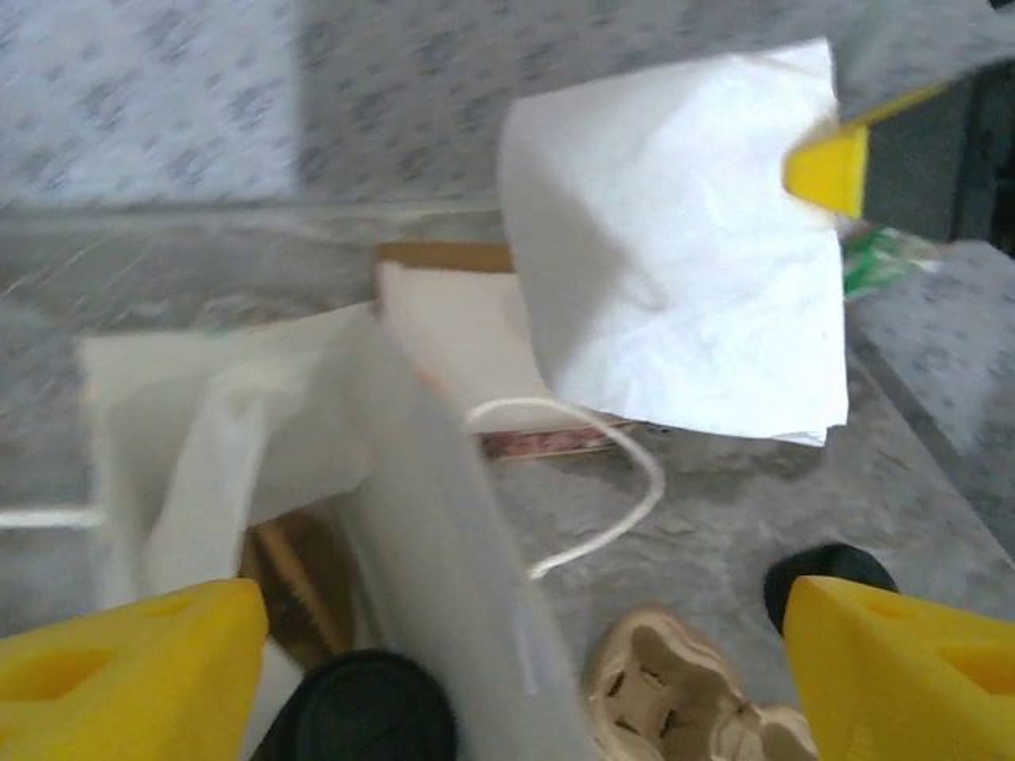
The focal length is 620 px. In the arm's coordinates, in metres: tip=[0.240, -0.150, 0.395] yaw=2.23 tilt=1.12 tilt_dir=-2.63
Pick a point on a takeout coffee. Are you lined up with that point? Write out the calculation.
Takeout coffee: pixel (360, 711)
Going straight down, the gripper lands: below the image
Error right in the image: about -0.005 m
Error up in the image: about 0.024 m
Image right, in the arm's axes = (cos(yaw), sin(yaw)) = (cos(2.23), sin(2.23)) = (-0.612, 0.790)
Image up, in the arm's axes = (-sin(yaw), cos(yaw)) = (-0.790, -0.612)
Move = error right * image right + error up * image up = -0.005 * (-0.612, 0.790) + 0.024 * (-0.790, -0.612) = (-0.016, -0.019) m
Goal = tip + move = (0.240, -0.150) + (-0.016, -0.019) = (0.224, -0.169) m
Length of the move = sqrt((-0.016)^2 + (-0.019)^2) = 0.025 m
Lined up (within 0.02 m)? 0.025 >= 0.02, so no
